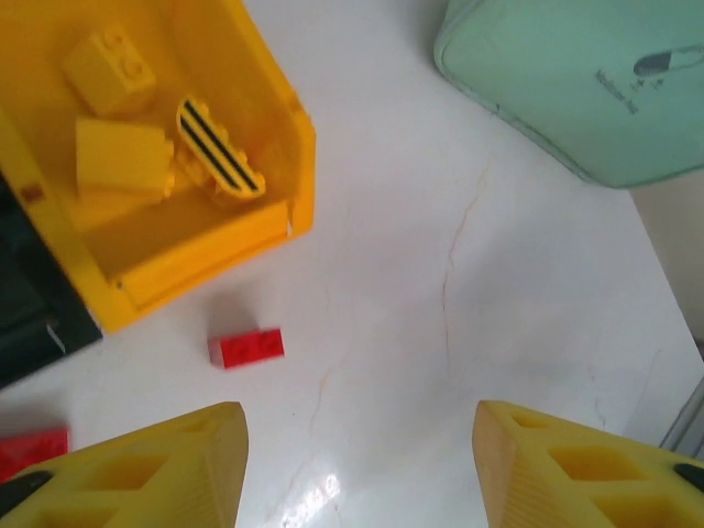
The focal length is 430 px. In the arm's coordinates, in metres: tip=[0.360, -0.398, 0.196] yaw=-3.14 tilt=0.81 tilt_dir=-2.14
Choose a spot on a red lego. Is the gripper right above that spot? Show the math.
Red lego: at (30, 446)
Going straight down, the gripper lands at: (208, 383)
Error right in the picture: about -0.077 m
Error up in the picture: about -0.023 m
Picture right, in the arm's axes = (cos(yaw), sin(yaw)) = (cos(-3.14), sin(-3.14)) = (-1.000, -0.002)
Picture up, in the arm's axes = (-sin(yaw), cos(yaw)) = (0.002, -1.000)
Move = error right * picture right + error up * picture up = -0.077 * (-1.000, -0.002) + (-0.023) * (0.002, -1.000) = (0.077, 0.023) m
New position = tip + move = (0.360, -0.398) + (0.077, 0.023) = (0.437, -0.375) m
Length of the move = sqrt(0.077^2 + 0.023^2) = 0.080 m
Lined up (within 0.02 m)? 0.080 >= 0.02, so no
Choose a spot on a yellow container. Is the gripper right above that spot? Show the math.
Yellow container: at (198, 248)
Going straight down, the gripper lands at: (208, 383)
Error right in the picture: about -0.017 m
Error up in the picture: about 0.065 m
Picture right, in the arm's axes = (cos(yaw), sin(yaw)) = (cos(-3.14), sin(-3.14)) = (-1.000, -0.002)
Picture up, in the arm's axes = (-sin(yaw), cos(yaw)) = (0.002, -1.000)
Move = error right * picture right + error up * picture up = -0.017 * (-1.000, -0.002) + 0.065 * (0.002, -1.000) = (0.017, -0.065) m
New position = tip + move = (0.360, -0.398) + (0.017, -0.065) = (0.377, -0.463) m
Length of the move = sqrt(0.017^2 + (-0.065)^2) = 0.067 m
Lined up (within 0.02 m)? 0.067 >= 0.02, so no
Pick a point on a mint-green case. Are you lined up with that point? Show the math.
Mint-green case: at (551, 77)
Going straight down, the gripper lands at: (208, 383)
Error right in the picture: about 0.226 m
Error up in the picture: about 0.219 m
Picture right, in the arm's axes = (cos(yaw), sin(yaw)) = (cos(-3.14), sin(-3.14)) = (-1.000, -0.002)
Picture up, in the arm's axes = (-sin(yaw), cos(yaw)) = (0.002, -1.000)
Move = error right * picture right + error up * picture up = 0.226 * (-1.000, -0.002) + 0.219 * (0.002, -1.000) = (-0.226, -0.219) m
New position = tip + move = (0.360, -0.398) + (-0.226, -0.219) = (0.134, -0.617) m
Length of the move = sqrt((-0.226)^2 + (-0.219)^2) = 0.315 m
Lined up (within 0.02 m)? 0.315 >= 0.02, so no
